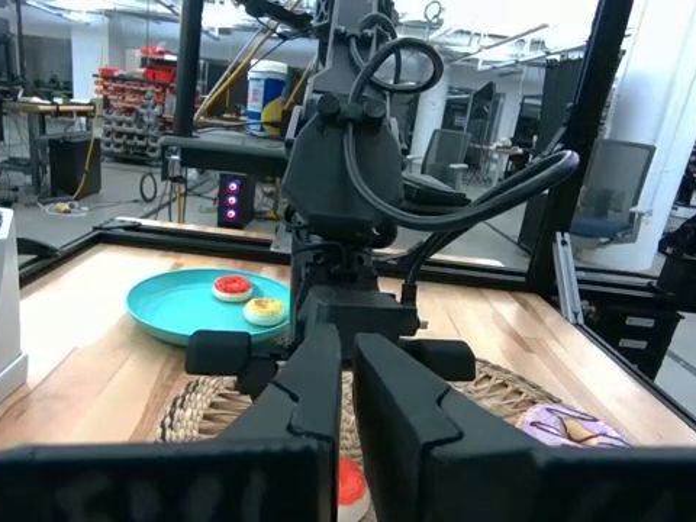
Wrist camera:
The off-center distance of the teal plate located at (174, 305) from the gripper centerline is six inches to the left.
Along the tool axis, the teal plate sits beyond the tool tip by thirteen inches.
